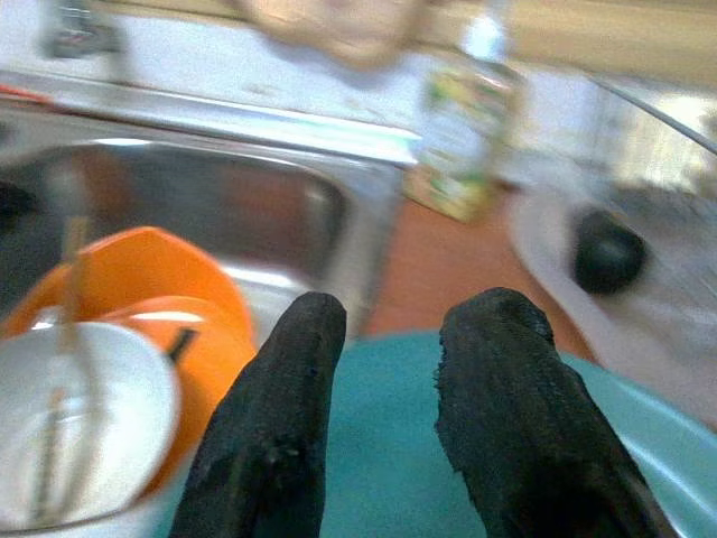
* **the spot at (580, 336) camera depth (centimeters):** 27.6
* **the spot at (549, 450) observed depth (centimeters):** 5.8
* **farther target (the spot at (63, 456), the spot at (653, 22)):** spot at (653, 22)
* **the spot at (26, 96) depth (from camera) (centimeters):** 53.7
* **the spot at (348, 133) depth (centimeters):** 48.6
* **the spot at (556, 260) observed depth (centimeters):** 31.4
* **real distance the spot at (63, 456) to the spot at (580, 336) (centimeters):** 34.4
* **the spot at (549, 450) to the spot at (348, 133) dist (centimeters):** 46.0
